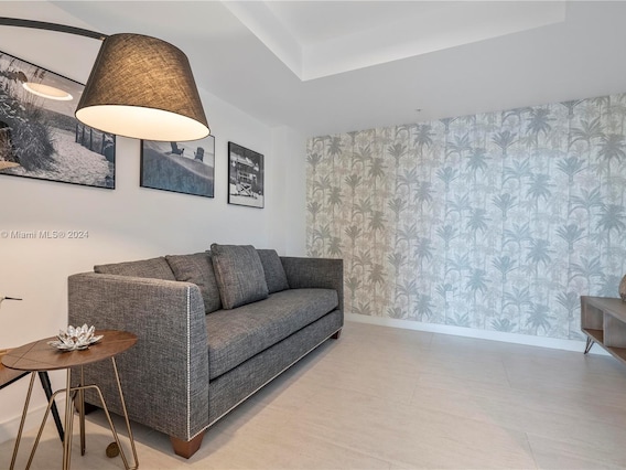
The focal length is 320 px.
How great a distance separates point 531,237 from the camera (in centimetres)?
313

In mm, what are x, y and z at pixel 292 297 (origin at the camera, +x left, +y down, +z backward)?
(172, 507, -2620)

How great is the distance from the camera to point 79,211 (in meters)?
1.82

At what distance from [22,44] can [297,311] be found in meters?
2.14

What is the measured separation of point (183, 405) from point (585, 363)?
304 cm

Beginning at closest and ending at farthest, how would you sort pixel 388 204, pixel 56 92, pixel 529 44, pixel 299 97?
pixel 56 92
pixel 529 44
pixel 299 97
pixel 388 204

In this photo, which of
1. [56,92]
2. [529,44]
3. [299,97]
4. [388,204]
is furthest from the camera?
[388,204]

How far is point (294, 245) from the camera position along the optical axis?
399 cm

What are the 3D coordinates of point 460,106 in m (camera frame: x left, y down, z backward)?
(-1.39, -1.22, -3.12)

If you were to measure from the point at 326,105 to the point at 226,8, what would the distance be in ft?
4.85

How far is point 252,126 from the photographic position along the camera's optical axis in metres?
3.46

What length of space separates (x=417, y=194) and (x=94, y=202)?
2.99m

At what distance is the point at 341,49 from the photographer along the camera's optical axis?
2454 millimetres

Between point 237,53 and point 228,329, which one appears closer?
point 228,329

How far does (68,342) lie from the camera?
3.81 ft

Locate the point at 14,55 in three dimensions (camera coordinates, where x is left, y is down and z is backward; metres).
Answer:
(1.48, -0.89, -1.53)

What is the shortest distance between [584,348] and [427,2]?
10.2ft

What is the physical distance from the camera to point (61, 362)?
3.43ft

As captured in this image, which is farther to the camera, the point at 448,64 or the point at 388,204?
the point at 388,204

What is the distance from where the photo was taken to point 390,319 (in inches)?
144

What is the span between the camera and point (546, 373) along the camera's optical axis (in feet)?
8.02

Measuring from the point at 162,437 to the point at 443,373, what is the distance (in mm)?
1890

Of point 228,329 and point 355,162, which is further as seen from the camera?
point 355,162
